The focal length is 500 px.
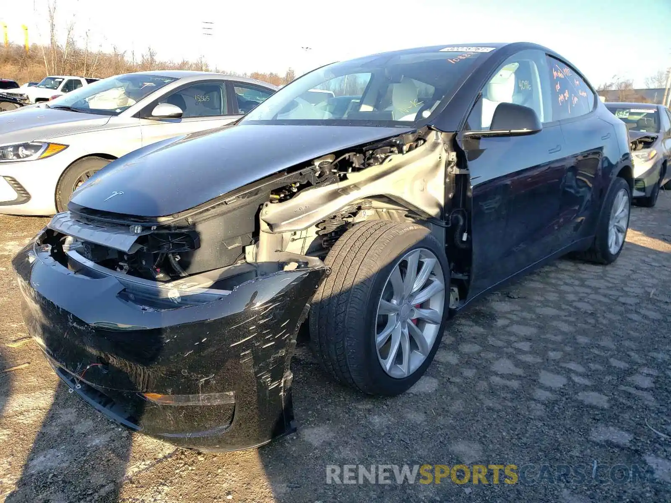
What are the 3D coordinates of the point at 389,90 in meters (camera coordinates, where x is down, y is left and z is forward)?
(-0.94, -0.32, 2.94)

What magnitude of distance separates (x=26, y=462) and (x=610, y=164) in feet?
13.2

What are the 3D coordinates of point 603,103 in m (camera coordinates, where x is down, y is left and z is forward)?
(-1.23, -2.23, 4.18)

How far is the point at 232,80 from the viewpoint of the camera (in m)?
5.74

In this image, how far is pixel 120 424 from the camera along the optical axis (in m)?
1.74

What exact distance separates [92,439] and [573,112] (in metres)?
3.47

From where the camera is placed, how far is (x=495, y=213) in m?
2.64

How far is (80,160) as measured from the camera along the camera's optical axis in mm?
4570

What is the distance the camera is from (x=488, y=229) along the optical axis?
103 inches

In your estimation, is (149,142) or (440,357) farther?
(149,142)

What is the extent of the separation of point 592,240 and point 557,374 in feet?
5.95

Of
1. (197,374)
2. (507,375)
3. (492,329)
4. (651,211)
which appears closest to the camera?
(197,374)

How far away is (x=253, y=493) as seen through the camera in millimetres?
1705

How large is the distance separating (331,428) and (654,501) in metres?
1.15

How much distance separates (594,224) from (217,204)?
3064 millimetres

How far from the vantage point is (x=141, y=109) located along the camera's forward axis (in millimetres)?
5043

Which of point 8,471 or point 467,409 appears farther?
point 467,409

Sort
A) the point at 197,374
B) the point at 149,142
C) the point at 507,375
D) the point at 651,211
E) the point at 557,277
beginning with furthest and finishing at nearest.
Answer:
the point at 651,211 > the point at 149,142 > the point at 557,277 > the point at 507,375 > the point at 197,374

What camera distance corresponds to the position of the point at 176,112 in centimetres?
473

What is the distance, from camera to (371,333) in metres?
2.00

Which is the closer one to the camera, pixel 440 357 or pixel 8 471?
pixel 8 471

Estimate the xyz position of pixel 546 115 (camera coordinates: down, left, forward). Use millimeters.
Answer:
(-858, -1333, 3184)

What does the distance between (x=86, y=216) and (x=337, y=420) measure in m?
1.35
